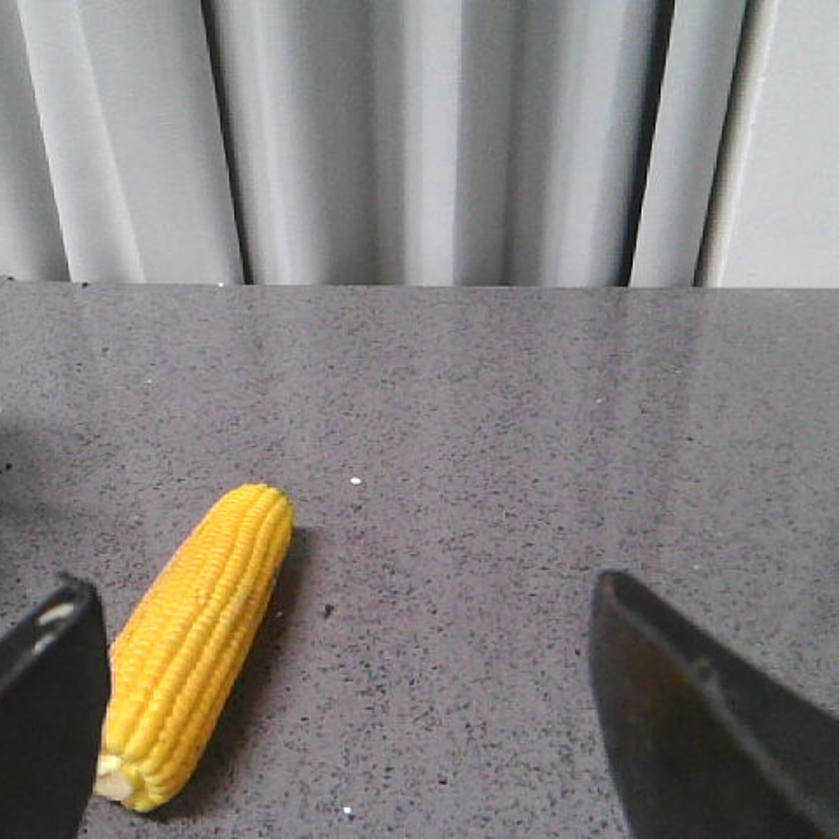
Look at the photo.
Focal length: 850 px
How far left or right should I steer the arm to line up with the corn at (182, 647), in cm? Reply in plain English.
The TCP must translate sideways to align with the corn at (182, 647), by 6.0 cm left.
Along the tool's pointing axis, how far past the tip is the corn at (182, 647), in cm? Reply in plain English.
The gripper's remaining advance to be level with the corn at (182, 647) is 17.5 cm.
